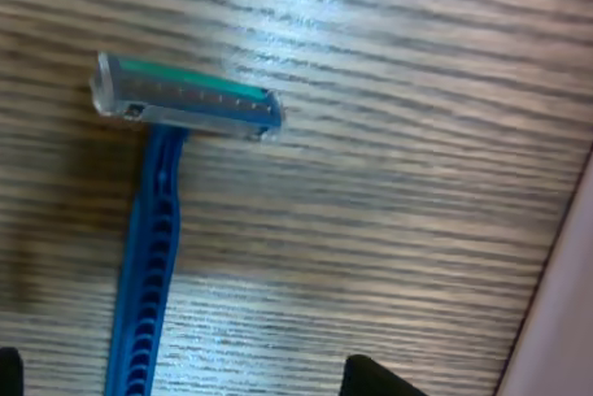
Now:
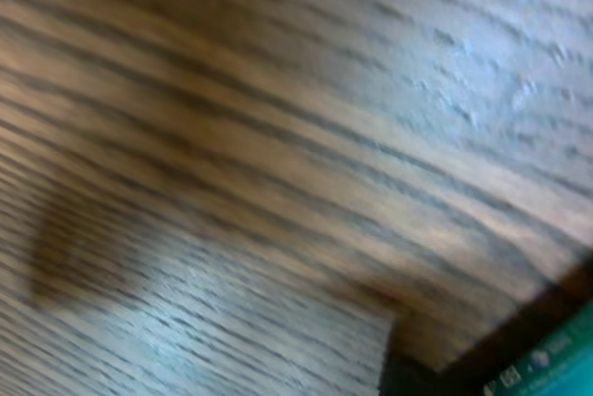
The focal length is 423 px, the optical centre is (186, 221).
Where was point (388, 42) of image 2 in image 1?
out of view
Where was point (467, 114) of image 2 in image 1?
out of view
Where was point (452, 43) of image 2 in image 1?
out of view
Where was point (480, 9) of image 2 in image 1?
out of view
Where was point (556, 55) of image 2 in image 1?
out of view
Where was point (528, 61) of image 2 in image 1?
out of view
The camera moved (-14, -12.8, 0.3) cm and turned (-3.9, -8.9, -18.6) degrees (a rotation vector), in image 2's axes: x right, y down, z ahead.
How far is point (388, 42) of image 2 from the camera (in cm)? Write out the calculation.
Same point in image 1: out of view, so can't triangulate
Depth by eye ≈ 7.5 cm
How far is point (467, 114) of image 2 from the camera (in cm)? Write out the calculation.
Same point in image 1: out of view, so can't triangulate
Depth by eye ≈ 7.6 cm
